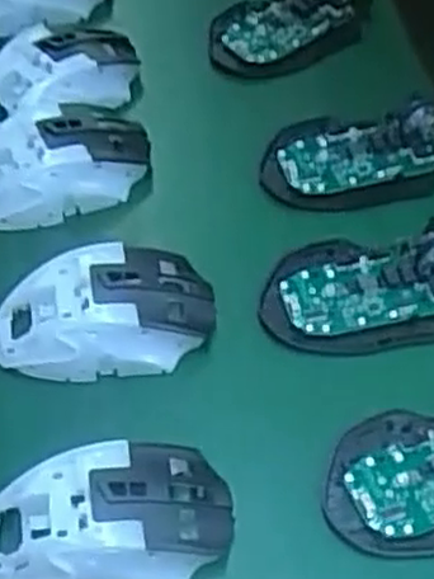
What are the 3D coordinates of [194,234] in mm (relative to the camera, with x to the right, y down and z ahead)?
(-13, -31, 538)

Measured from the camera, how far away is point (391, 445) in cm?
44.1

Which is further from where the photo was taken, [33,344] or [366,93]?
[366,93]

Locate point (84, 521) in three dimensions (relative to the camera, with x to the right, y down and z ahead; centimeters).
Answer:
(-5.8, 10.1, 38.7)

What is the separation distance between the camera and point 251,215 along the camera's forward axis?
54.7cm

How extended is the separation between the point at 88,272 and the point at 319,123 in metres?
0.190

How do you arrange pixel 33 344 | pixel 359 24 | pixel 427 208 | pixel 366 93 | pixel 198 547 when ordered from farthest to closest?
pixel 359 24, pixel 366 93, pixel 427 208, pixel 33 344, pixel 198 547

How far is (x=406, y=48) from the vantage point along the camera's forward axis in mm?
631

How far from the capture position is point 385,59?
2.057 feet

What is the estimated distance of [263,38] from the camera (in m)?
0.634

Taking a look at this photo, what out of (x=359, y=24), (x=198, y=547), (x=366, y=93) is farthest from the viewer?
(x=359, y=24)

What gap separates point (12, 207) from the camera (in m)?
0.530

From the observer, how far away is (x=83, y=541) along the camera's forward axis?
1.257ft

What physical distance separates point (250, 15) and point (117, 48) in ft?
0.324

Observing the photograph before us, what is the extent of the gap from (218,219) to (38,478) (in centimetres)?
20.9

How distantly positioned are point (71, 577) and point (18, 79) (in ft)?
1.079

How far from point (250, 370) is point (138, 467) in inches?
3.67

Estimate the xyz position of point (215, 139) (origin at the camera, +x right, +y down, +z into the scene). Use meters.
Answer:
(-0.002, -0.097, 0.617)

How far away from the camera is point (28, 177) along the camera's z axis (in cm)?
53.4

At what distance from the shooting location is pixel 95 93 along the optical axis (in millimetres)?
586

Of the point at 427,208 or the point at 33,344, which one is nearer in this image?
the point at 33,344

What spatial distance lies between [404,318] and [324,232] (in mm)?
74

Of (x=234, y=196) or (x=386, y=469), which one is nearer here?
(x=386, y=469)
